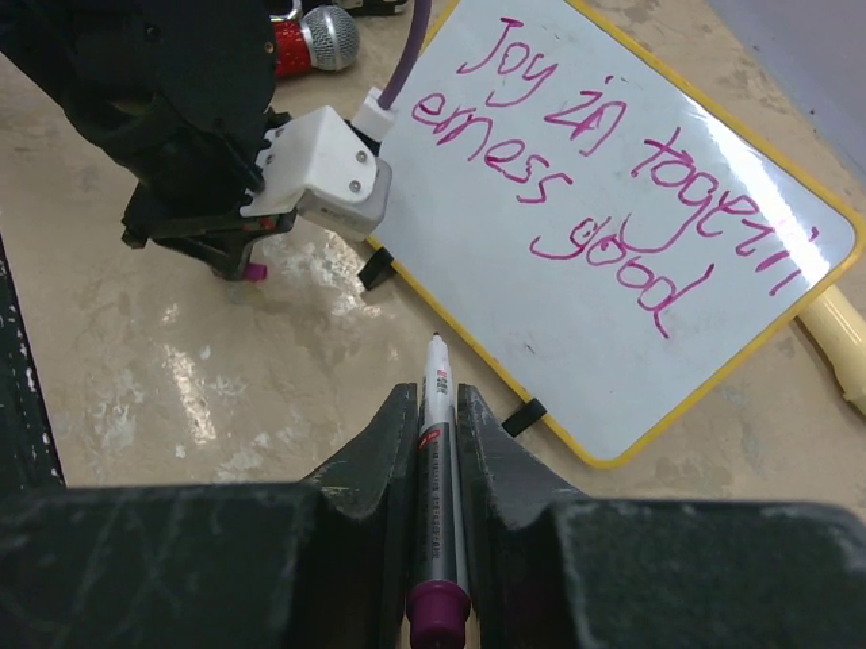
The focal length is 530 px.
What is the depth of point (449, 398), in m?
0.150
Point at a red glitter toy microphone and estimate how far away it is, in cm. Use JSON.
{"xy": [322, 41], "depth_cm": 44.1}
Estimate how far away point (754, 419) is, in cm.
40.3
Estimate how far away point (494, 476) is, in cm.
8.4
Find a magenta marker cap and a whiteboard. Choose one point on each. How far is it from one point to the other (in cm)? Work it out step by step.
Magenta marker cap: at (437, 605), depth ≈ 8.1 cm
Whiteboard: at (614, 246), depth ≈ 33.5 cm
Offset in the image plane ≈ 14.5 cm
Depth offset = 33.5 - 8.1 = 25.4 cm
Distance = sqrt(offset in the image plane^2 + depth offset^2) = sqrt(14.5^2 + 25.4^2) = 29.2 cm
